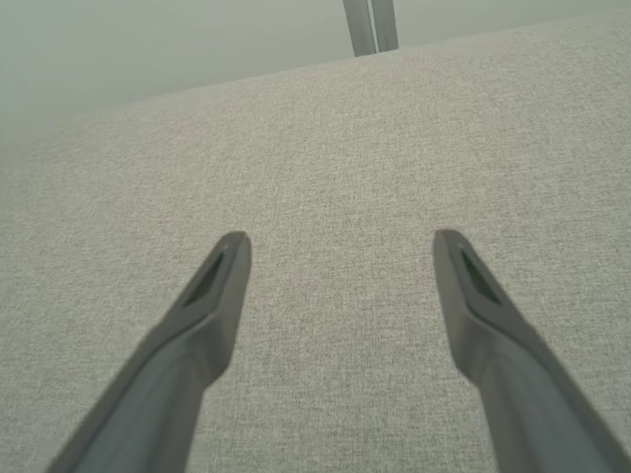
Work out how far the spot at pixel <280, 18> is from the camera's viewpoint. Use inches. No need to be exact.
It's about 28 in away.
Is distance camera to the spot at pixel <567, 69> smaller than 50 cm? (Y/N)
Y
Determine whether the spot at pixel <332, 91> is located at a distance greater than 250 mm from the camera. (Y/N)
Y
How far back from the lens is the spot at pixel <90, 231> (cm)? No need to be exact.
Roughly 33 cm.
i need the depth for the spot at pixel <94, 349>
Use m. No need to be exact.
The camera is 0.26 m from the spot at pixel <94, 349>.
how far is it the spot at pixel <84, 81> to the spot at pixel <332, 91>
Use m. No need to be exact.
Somewhere around 0.64 m.
